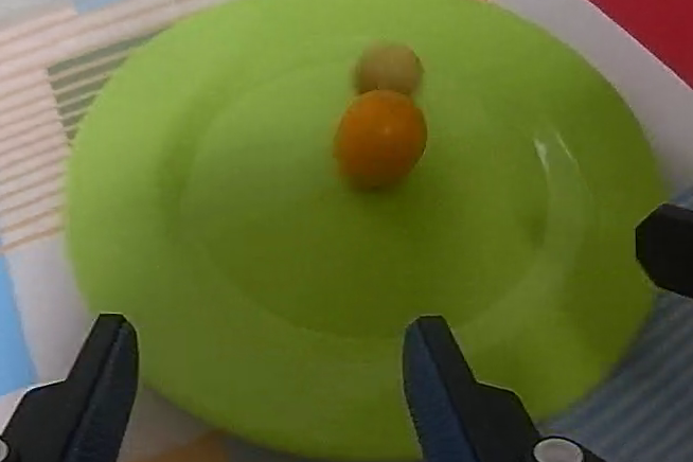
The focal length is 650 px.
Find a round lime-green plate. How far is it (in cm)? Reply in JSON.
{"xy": [268, 285], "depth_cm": 21.1}
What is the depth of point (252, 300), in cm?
20.7
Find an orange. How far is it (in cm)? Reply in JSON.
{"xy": [380, 131], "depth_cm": 22.1}
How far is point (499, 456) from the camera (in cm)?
7.6
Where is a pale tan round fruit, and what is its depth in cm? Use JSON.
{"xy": [386, 65], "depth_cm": 25.7}
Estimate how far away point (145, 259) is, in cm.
20.9
